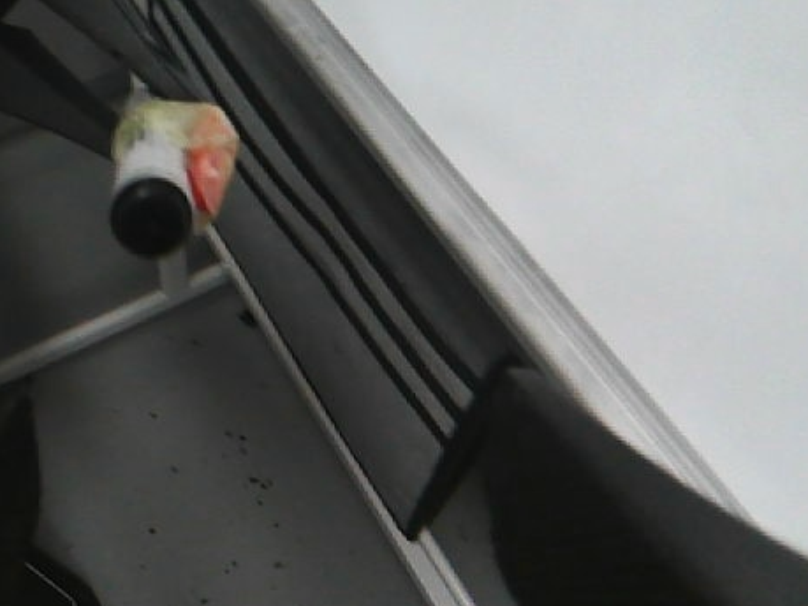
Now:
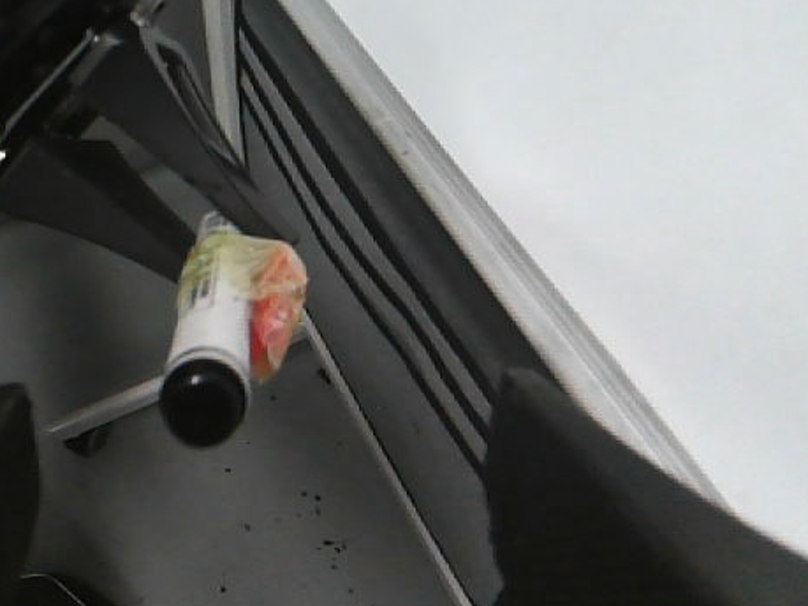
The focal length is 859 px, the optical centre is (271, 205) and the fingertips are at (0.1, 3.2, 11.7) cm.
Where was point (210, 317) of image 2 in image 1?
[150, 151]
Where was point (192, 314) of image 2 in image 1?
[133, 152]
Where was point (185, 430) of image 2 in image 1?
[138, 241]
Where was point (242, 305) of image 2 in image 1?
[178, 151]
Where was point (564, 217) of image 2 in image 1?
[470, 111]
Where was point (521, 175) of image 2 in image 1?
[430, 74]
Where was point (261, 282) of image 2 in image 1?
[193, 137]
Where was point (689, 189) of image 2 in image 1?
[584, 80]
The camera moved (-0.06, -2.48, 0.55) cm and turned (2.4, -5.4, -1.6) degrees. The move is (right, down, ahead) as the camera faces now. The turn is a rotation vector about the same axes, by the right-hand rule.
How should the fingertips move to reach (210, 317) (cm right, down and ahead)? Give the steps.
Same point in image 1: (150, 151)
Lens distortion: small
Without the rotation = (150, 151) rotated by (-2.4, 5.4, 1.6) degrees = (233, 185)
Parallax in y = 185 − 317 = -132 px
Pixels from centre = 185 − 205 = -20 px
Depth = (focal length × move down − pixels from centre × move ahead) / parallax = (859 × (-2.48) − (-20) × 0.55) / (-132) = (-2130.32 − (-11)) / (-132) = -2119.32 / (-132) = 16.1 cm
Right of the camera = (x − centre x) × depth / focal length = (210 − 271) × 16.1 / 859 = -1.1 cm
Down from the camera = (y − centre y) × depth / focal length = (317 − 205) × 16.1 / 859 = 2.1 cm
Offset = (right, down, depth) − fingertips = (-1.1, 2.1, 16.1) − (0.1, 3.2, 11.7) = (-1.2, -1.1, 4.4) cm
Between the fingers? no
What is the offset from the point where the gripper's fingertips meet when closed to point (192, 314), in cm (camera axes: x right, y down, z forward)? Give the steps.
Same point in image 1: (133, 152)
Lens distortion: small
Without the rotation = (133, 152) rotated by (-2.4, 5.4, 1.6) degrees = (216, 186)
Parallax in y = 186 − 314 = -128 px
Pixels from centre = 186 − 205 = -19 px
Depth = (focal length × move down − pixels from centre × move ahead) / parallax = (859 × (-2.48) − (-19) × 0.55) / (-128) = (-2130.32 − (-10.45)) / (-128) = -2119.87 / (-128) = 16.6 cm
Right of the camera = (x − centre x) × depth / focal length = (192 − 271) × 16.6 / 859 = -1.5 cm
Down from the camera = (y − centre y) × depth / focal length = (314 − 205) × 16.6 / 859 = 2.1 cm
Offset = (right, down, depth) − fingertips = (-1.5, 2.1, 16.6) − (0.1, 3.2, 11.7) = (-1.6, -1.1, 4.9) cm
Between the fingers? no
